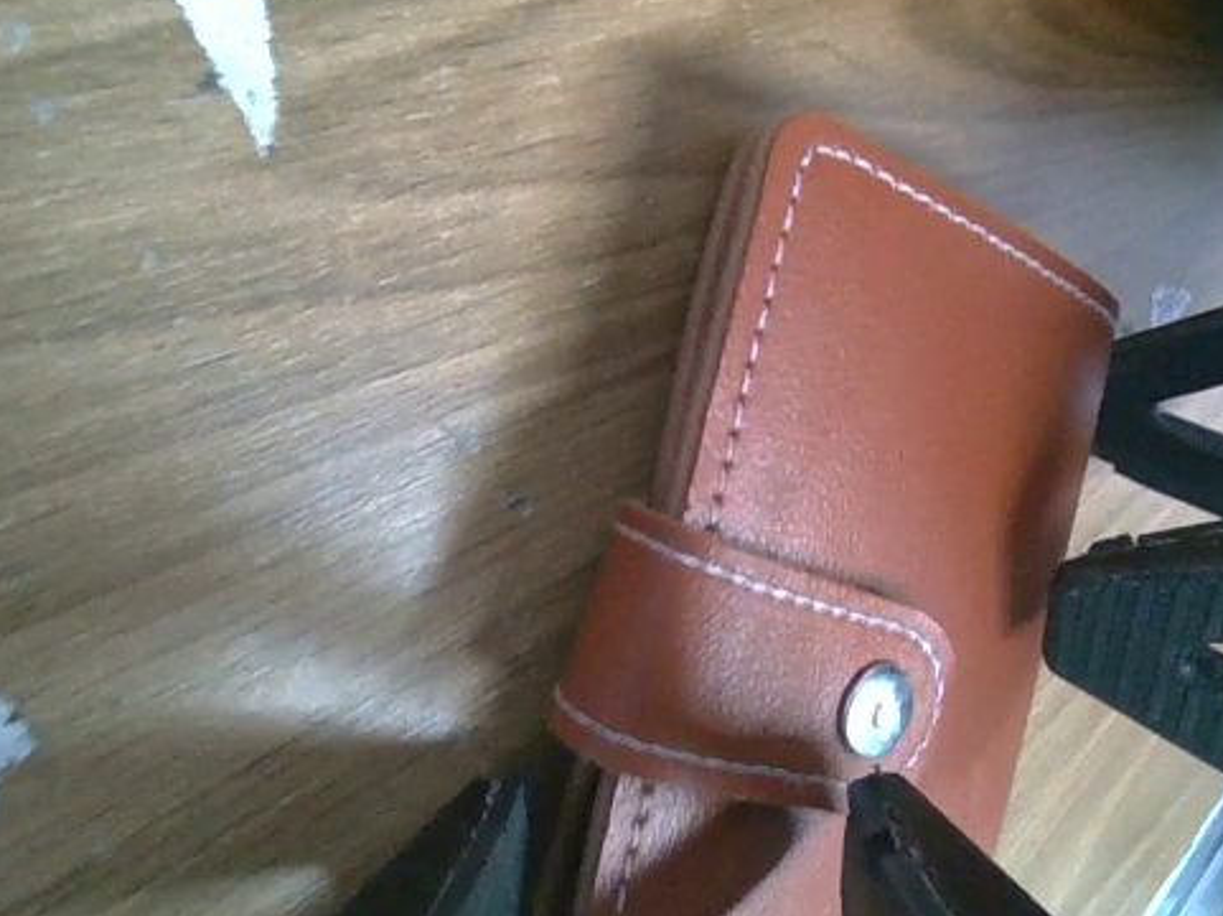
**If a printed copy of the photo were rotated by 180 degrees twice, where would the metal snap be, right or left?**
right

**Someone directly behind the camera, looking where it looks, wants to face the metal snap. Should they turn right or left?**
right

